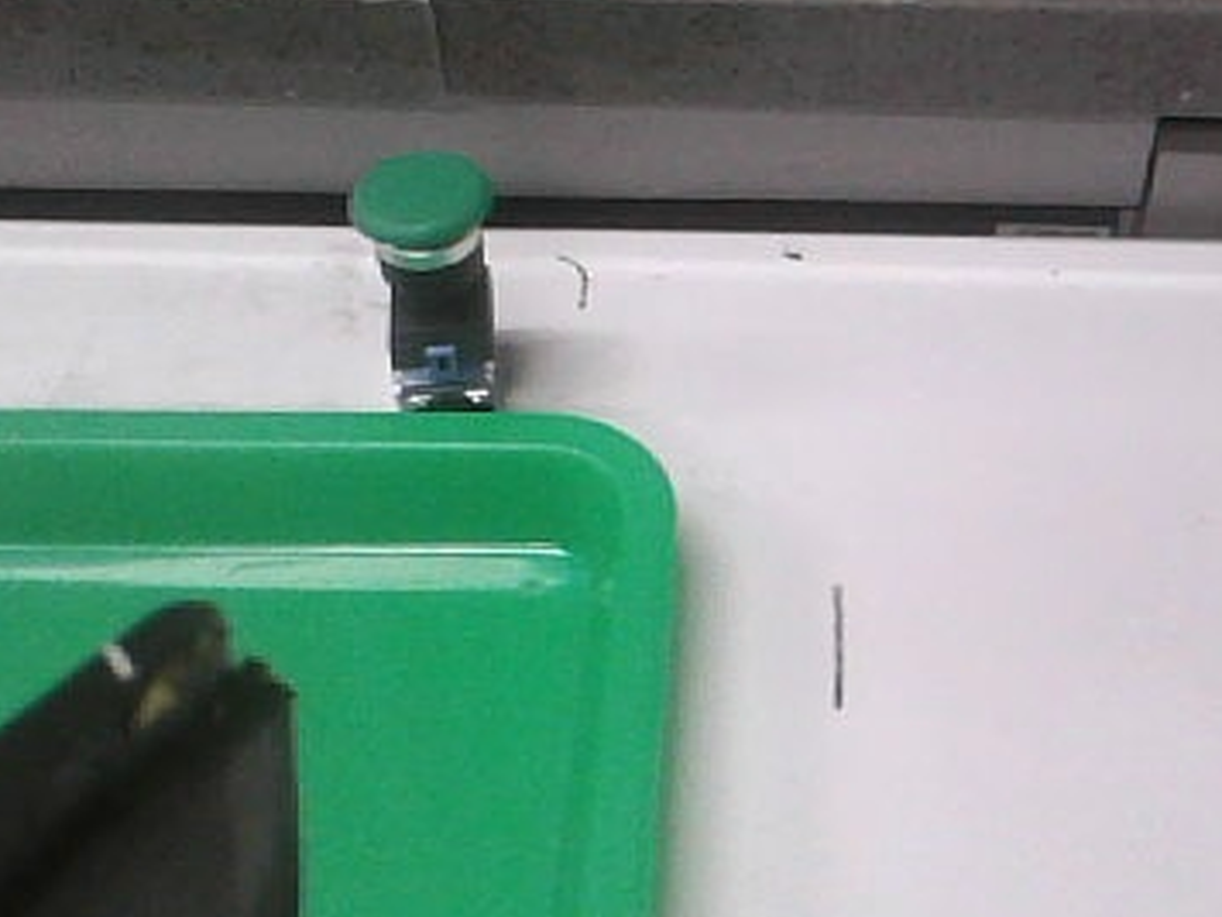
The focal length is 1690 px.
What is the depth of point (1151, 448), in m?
0.49
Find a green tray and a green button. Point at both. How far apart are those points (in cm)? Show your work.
Green tray: at (454, 578), depth ≈ 45.1 cm
Green button: at (423, 200), depth ≈ 45.7 cm
Gap in the image plane ≈ 10.1 cm
Depth gap = 45.7 - 45.1 = 0.6 cm
Distance = √(gap in the image plane² + depth gap²) = √(10.1² + 0.6²) = 10.1 cm
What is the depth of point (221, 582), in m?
0.45
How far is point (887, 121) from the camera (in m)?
0.55
